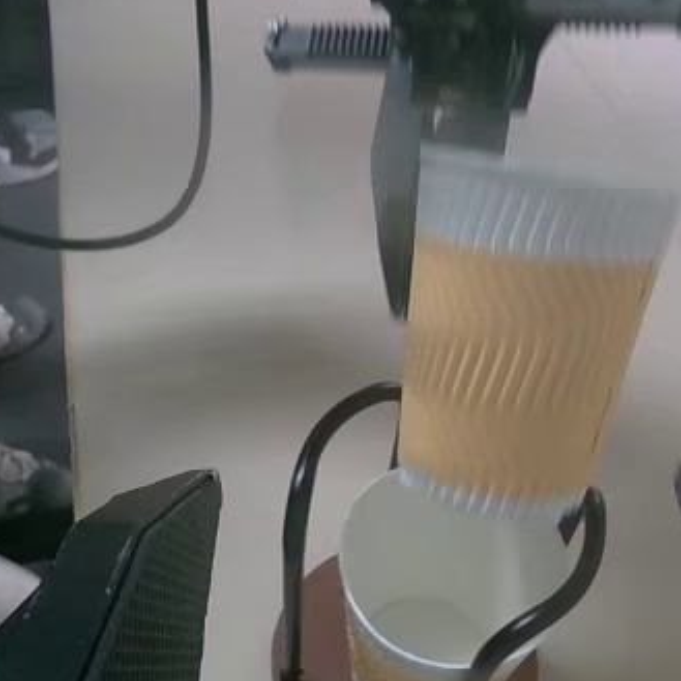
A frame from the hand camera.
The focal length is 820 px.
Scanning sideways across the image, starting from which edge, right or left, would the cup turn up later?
Left.
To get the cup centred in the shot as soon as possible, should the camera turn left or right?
Right.
